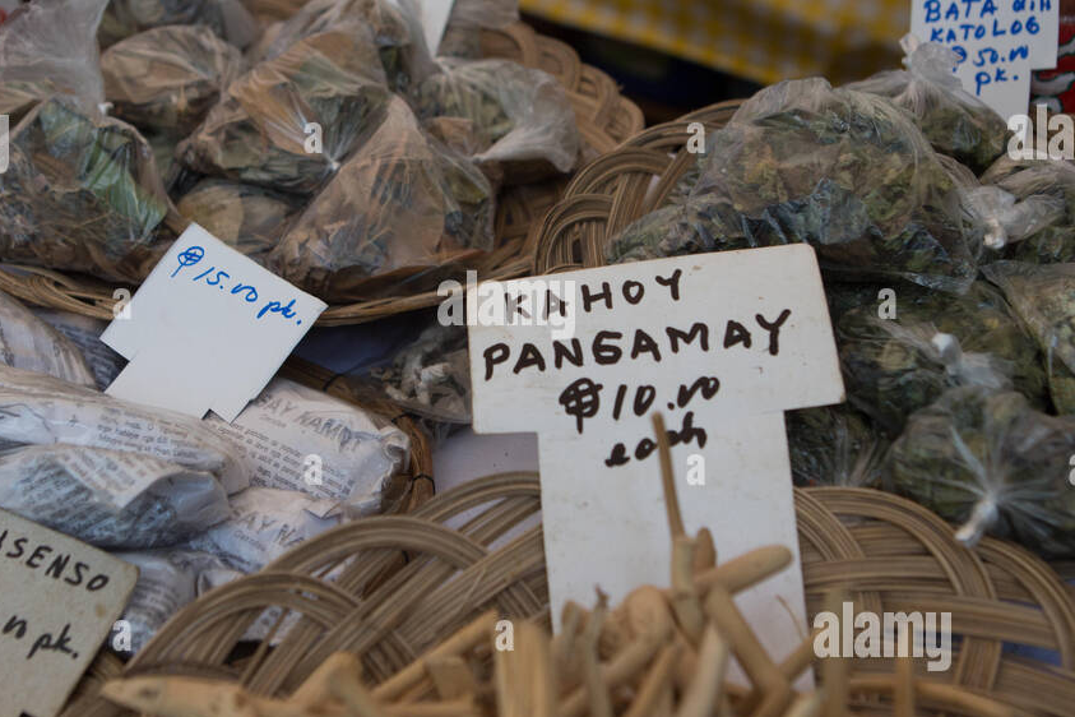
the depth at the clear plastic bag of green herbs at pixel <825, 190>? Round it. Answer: ~61 cm.
